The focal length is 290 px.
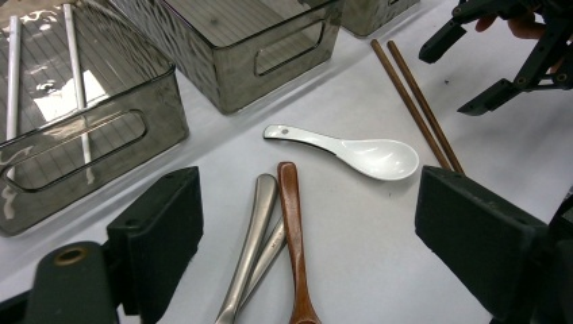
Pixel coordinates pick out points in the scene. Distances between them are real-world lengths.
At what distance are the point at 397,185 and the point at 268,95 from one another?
0.497 ft

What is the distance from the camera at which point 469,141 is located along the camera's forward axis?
0.291m

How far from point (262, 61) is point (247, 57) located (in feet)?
0.275

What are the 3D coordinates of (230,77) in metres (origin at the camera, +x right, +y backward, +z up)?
(-0.046, -0.241, 0.070)

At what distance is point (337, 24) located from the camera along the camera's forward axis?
29.4 cm

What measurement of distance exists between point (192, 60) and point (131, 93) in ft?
0.292

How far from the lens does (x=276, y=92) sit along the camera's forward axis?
0.300m

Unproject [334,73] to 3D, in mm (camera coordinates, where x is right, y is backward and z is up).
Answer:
(53, -323, 98)

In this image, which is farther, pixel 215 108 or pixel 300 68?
pixel 300 68

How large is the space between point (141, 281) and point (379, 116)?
273 millimetres

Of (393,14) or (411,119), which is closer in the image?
(411,119)

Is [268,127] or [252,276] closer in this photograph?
[252,276]

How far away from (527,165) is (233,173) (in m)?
0.281

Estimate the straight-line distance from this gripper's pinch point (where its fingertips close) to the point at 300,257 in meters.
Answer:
0.109

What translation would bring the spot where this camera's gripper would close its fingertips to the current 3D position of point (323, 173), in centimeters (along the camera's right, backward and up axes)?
(2.3, -14.3, -0.2)

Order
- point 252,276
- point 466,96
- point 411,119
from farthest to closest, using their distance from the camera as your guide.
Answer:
point 466,96 > point 411,119 > point 252,276

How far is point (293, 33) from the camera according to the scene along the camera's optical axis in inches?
10.02

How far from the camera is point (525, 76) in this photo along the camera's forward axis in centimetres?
22.2

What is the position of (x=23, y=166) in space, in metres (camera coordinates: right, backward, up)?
(-0.206, -0.229, -0.003)

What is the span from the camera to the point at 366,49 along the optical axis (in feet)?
1.152

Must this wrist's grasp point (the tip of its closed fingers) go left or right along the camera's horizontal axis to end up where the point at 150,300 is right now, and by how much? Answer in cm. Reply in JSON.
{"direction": "left", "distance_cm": 4.1}

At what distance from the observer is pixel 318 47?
0.301 metres

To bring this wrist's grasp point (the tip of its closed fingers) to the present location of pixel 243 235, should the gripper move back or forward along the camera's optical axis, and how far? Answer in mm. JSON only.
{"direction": "forward", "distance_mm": 108}

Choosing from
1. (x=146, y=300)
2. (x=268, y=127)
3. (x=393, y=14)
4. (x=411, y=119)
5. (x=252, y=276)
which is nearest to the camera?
(x=146, y=300)

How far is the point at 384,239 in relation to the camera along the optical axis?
9.04 inches

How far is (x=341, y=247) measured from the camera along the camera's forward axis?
22.3cm

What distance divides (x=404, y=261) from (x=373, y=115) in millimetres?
144
